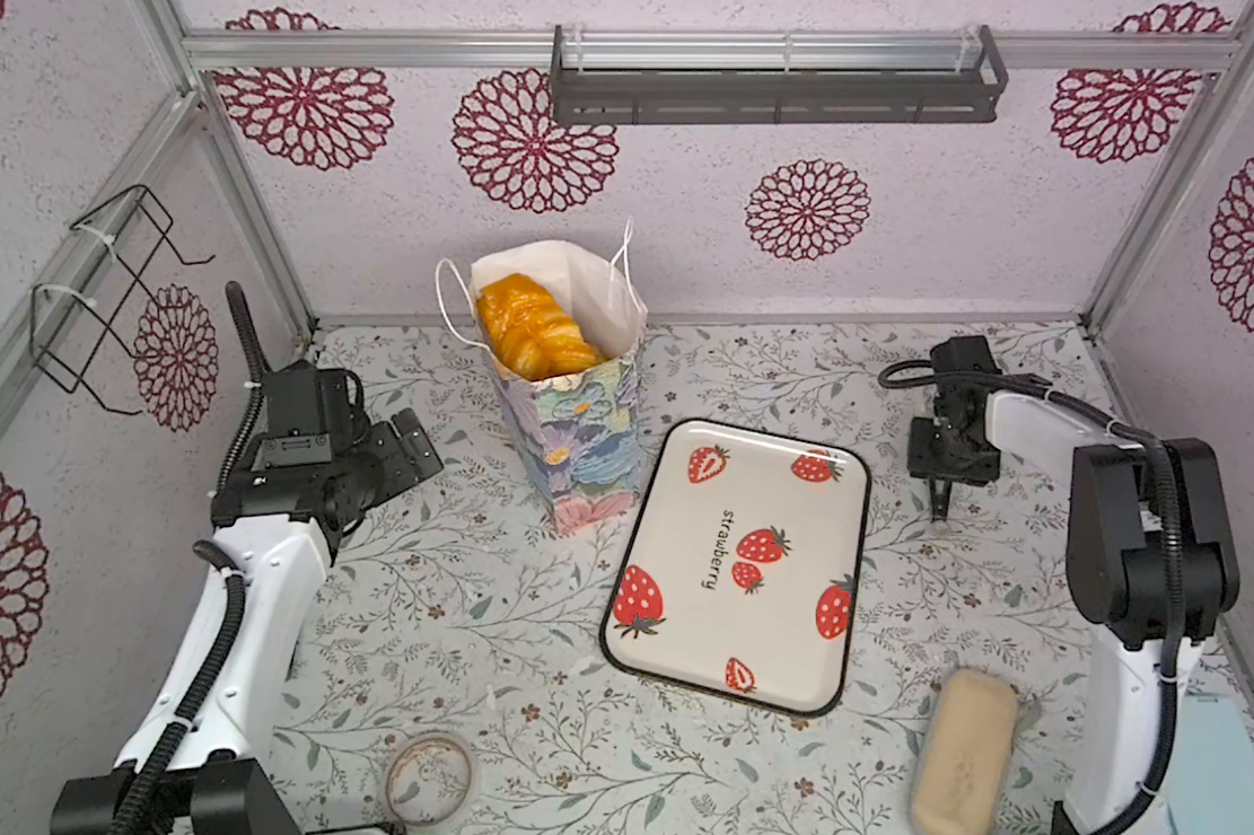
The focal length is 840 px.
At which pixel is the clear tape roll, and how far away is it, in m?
(431, 771), 0.843 m
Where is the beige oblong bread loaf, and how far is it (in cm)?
(970, 729), 83.8 cm
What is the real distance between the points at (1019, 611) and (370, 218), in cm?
95.9
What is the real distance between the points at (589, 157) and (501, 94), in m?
0.134
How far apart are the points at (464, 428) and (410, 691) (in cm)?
35.3
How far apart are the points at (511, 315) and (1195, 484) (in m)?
0.669
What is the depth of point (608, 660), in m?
0.902
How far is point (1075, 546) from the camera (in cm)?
61.9
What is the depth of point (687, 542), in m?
1.001
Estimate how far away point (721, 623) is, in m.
0.945
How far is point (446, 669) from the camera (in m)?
0.907
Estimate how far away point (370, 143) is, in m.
1.057
